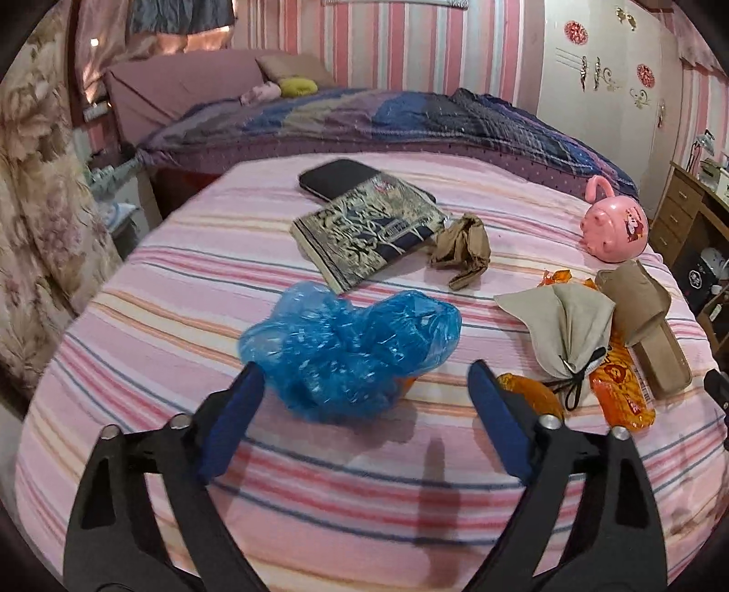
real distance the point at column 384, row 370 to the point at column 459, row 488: 0.07 m
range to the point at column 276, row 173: 0.35 m
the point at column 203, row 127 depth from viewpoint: 0.86 m
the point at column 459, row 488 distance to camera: 0.10 m
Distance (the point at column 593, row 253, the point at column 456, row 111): 0.85 m
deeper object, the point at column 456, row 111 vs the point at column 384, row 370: The point at column 456, row 111
